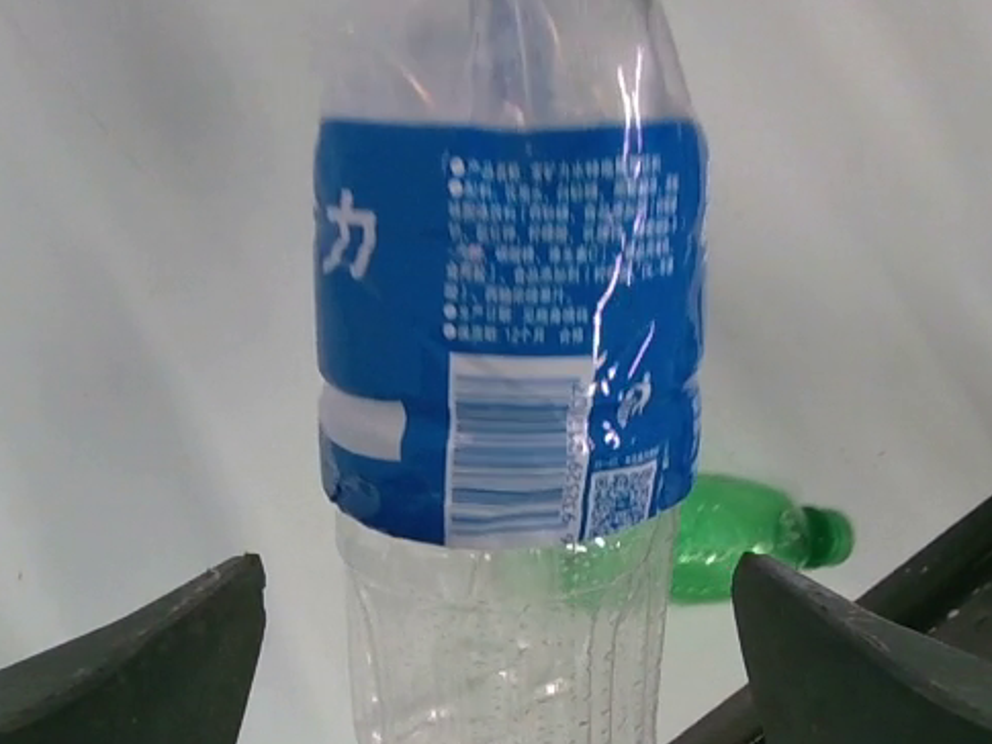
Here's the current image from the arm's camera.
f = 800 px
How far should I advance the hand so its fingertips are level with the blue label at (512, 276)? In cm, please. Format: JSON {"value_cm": 1.0}
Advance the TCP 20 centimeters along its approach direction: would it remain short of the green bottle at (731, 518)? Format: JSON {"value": false}
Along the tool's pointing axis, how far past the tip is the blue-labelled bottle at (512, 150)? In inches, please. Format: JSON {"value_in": 0.8}
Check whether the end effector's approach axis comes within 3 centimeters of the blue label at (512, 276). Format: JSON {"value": false}
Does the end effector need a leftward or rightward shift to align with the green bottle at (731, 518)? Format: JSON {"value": "right"}
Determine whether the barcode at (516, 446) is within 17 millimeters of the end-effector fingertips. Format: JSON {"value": false}
